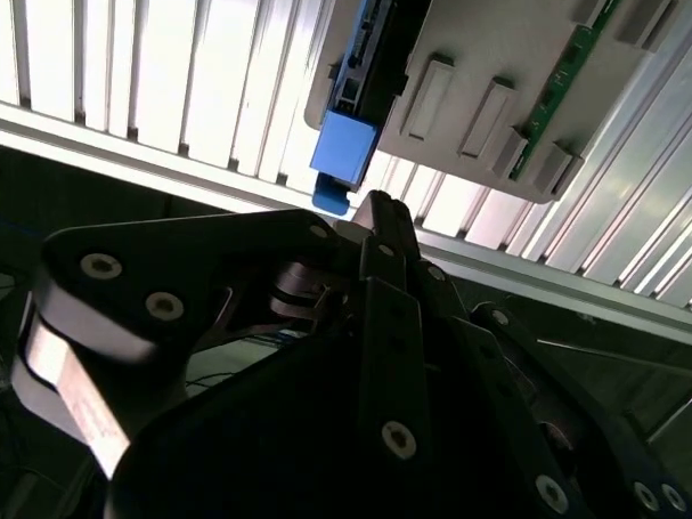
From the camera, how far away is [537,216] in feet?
1.224

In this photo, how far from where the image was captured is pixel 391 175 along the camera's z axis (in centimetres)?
35.9

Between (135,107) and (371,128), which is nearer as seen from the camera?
(371,128)

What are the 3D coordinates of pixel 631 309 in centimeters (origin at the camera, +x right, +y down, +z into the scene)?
(27.2, 4.8, 42.6)

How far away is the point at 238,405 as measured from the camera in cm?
6.8

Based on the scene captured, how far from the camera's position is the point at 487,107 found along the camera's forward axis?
12.25 inches

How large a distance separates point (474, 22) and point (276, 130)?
0.158 m

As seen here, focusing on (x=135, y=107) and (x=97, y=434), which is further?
(x=135, y=107)

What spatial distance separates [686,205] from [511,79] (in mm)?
192

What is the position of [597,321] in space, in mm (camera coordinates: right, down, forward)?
(787, 192, 1397)

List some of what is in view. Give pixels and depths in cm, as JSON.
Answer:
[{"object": "disk", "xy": [349, 139], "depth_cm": 18.2}]

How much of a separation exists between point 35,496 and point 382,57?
256.8cm

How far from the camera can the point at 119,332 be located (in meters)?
0.069

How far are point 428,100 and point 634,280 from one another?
261 millimetres

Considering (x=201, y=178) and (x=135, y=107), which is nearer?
(x=135, y=107)

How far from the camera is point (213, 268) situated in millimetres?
88

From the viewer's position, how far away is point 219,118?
33.9cm

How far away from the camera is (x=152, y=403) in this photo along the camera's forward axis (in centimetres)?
7.2
